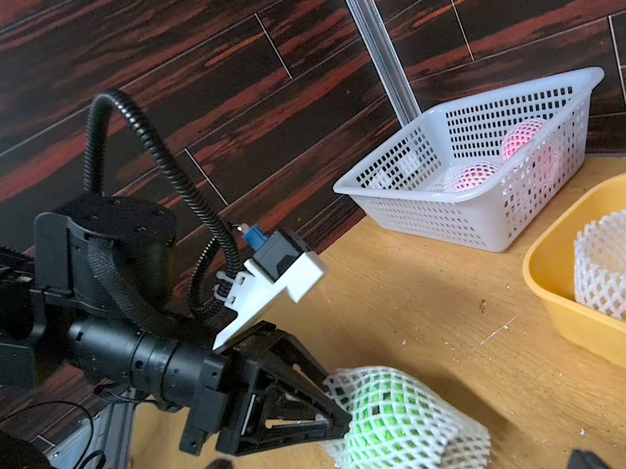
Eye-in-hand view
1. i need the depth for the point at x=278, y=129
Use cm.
About 76.9 centimetres.
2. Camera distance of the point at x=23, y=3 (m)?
It's about 0.640 metres away.
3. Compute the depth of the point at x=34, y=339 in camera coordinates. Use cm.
Depth: 26.4 centimetres.
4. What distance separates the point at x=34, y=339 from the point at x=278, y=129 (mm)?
Straight line: 574 millimetres.
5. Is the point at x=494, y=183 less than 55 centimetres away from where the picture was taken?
Yep
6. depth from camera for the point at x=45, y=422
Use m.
Around 0.724 metres.
